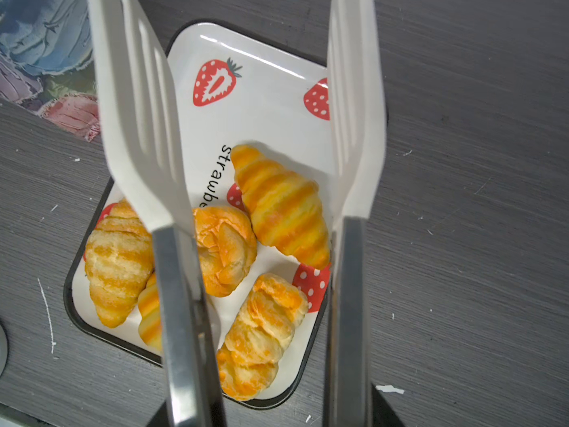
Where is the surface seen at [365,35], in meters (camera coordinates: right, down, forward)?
(0.023, -0.047, 0.079)

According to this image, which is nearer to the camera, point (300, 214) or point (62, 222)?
point (300, 214)

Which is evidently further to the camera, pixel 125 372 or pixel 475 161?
pixel 475 161

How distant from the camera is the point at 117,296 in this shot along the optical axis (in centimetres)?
26.0

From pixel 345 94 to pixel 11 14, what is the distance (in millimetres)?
251

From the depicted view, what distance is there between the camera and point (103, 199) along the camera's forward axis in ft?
0.962

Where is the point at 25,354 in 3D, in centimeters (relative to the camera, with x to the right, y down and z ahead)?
(-28.6, 14.5, 28.5)

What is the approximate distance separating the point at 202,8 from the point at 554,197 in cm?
46.9

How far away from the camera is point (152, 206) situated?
7.0 cm

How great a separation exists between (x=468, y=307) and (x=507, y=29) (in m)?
0.320

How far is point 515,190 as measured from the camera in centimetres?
32.4

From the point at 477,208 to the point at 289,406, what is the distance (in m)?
0.295

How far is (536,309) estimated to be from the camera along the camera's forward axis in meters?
0.307

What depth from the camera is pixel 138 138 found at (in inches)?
2.96

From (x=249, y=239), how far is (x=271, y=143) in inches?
4.47

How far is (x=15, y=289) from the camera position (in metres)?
0.293

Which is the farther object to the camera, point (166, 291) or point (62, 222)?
point (62, 222)

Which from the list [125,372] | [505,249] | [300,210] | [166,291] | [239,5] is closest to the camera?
[166,291]

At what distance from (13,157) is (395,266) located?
459mm

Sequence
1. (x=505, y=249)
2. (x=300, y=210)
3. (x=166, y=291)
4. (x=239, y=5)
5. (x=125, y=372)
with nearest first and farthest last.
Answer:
(x=166, y=291)
(x=300, y=210)
(x=125, y=372)
(x=505, y=249)
(x=239, y=5)

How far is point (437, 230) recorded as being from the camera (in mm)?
315

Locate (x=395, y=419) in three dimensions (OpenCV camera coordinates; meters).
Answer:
(0.029, 0.050, 0.070)

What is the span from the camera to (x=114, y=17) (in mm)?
77
